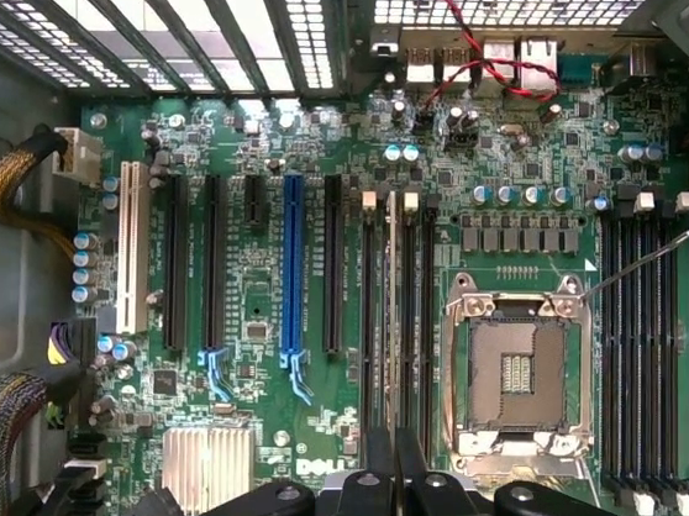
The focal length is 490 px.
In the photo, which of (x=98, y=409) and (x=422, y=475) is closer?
(x=422, y=475)

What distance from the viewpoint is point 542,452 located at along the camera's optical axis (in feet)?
0.796

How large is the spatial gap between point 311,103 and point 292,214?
0.201 ft

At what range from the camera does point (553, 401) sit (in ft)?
0.808

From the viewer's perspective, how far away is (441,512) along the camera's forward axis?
0.088m

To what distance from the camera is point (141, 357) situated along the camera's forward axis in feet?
0.836

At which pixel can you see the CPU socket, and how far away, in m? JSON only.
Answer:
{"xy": [515, 373], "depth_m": 0.248}

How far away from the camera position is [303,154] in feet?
0.844

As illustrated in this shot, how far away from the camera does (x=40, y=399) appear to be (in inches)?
7.23

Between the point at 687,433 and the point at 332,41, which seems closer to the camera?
the point at 332,41

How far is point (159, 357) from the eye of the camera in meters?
0.255

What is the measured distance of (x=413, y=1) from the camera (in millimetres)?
202

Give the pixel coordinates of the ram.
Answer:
(393, 283)

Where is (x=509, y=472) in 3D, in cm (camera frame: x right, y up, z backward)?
(8.2, -10.7, -23.8)

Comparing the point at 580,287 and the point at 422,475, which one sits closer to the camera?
the point at 422,475

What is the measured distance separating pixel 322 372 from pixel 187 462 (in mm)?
82

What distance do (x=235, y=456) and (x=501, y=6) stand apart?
0.799ft

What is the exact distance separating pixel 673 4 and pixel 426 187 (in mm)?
128

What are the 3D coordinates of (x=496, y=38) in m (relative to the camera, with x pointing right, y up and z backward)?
(0.072, 0.103, -0.226)
